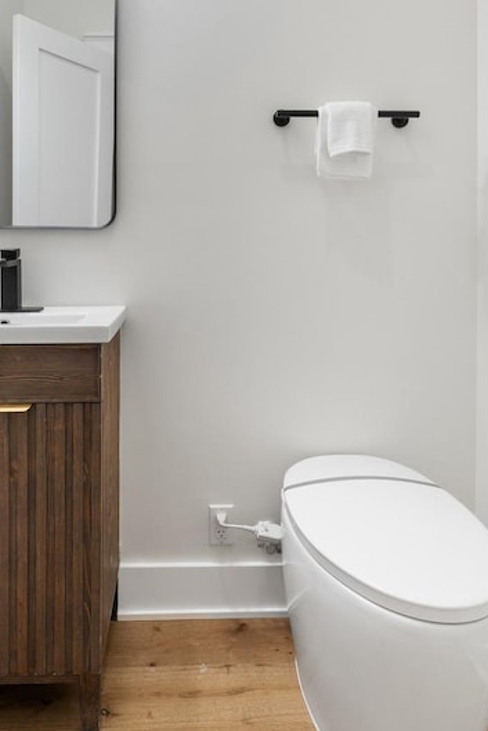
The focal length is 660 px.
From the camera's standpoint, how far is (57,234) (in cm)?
174

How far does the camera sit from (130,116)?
1715 millimetres

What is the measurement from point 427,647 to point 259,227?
1068 mm

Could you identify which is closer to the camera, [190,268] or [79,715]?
[79,715]

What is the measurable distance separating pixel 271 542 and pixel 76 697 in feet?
1.95

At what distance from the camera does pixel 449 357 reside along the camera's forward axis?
1910 millimetres

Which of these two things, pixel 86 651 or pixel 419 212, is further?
pixel 419 212

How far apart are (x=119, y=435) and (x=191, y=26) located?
113 cm

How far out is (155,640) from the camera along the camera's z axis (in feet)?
5.90

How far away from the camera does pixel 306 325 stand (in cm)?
185

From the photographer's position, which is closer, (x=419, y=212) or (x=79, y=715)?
(x=79, y=715)

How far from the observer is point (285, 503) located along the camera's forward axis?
5.18 feet

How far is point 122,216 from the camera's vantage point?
1.75m

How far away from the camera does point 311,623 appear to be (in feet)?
4.54

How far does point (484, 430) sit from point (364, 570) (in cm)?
83

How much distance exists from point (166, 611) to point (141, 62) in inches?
59.0

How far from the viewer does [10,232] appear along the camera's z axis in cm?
173

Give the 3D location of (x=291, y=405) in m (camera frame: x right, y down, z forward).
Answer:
(0.13, 0.10, 1.87)

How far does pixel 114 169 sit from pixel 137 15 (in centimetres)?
42

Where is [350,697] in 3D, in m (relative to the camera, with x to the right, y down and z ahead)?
(0.19, 0.59, 1.30)

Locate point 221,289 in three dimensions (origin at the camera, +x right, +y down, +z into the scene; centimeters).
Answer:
(-6, -21, 181)
